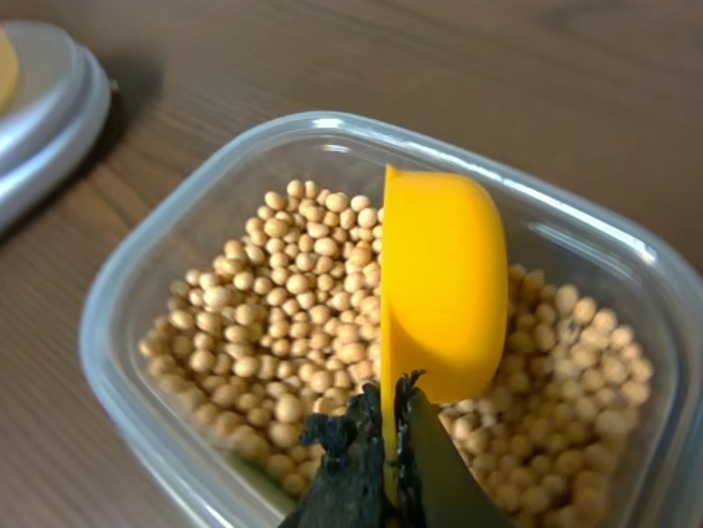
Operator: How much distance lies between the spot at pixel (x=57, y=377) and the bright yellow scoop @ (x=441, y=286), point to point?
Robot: 0.195 m
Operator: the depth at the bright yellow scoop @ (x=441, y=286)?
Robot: 0.101 m
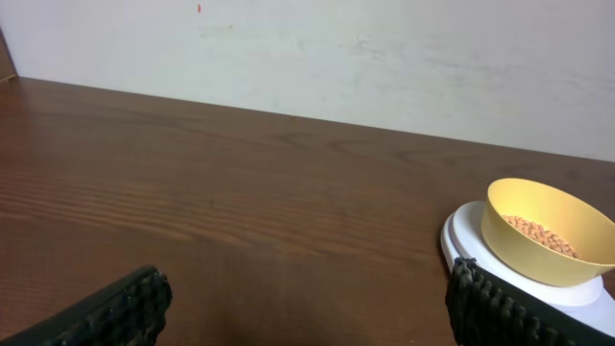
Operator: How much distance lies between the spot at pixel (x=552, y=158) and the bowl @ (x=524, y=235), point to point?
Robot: 0.484 m
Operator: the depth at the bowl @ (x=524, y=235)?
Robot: 0.258 m
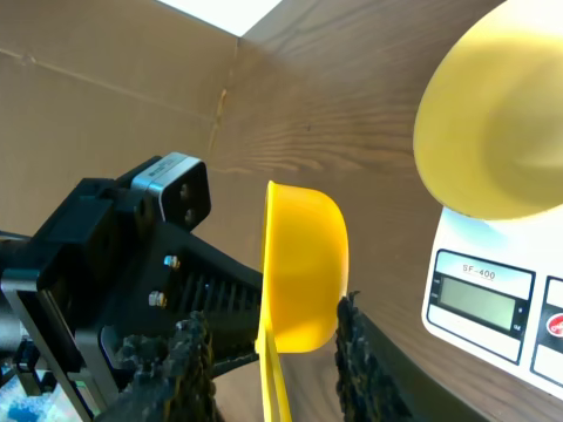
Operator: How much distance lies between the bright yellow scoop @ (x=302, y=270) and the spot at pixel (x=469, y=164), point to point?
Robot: 0.168 m
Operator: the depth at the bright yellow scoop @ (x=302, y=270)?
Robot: 0.116 m
